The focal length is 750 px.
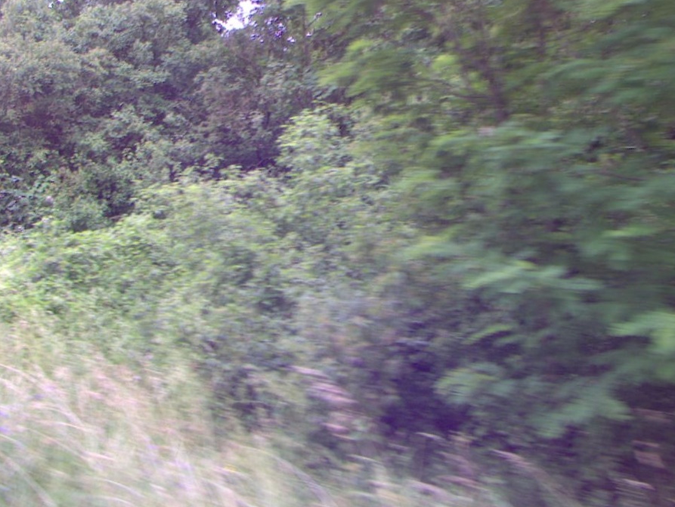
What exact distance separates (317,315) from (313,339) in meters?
0.52

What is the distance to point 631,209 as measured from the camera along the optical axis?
2.99m

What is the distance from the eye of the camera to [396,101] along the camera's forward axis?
471cm

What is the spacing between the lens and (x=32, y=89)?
11.3 meters

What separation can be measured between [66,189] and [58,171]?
2.31 feet

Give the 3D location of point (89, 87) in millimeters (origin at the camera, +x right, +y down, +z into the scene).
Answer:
(-4531, -2903, 13265)

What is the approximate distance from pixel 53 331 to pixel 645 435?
162 inches

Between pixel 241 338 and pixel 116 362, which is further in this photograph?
pixel 116 362

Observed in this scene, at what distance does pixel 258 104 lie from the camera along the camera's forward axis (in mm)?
12798

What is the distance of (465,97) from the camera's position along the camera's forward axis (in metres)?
5.54

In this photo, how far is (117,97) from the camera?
43.8ft

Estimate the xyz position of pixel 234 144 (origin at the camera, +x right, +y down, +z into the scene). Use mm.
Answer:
(-2020, -2049, 14432)

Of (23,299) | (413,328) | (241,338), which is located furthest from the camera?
(23,299)

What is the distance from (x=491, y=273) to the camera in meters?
3.31

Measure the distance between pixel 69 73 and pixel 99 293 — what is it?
6.33 meters

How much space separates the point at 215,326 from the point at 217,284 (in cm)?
65

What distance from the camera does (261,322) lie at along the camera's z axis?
16.0ft

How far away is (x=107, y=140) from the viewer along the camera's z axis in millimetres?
13037

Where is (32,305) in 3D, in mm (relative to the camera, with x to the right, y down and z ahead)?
(-2614, 423, 6160)

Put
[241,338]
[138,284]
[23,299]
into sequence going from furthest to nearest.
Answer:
[138,284] > [23,299] > [241,338]

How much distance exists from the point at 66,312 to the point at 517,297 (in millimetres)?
4594

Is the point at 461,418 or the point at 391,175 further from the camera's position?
the point at 461,418

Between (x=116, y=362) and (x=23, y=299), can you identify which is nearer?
(x=116, y=362)
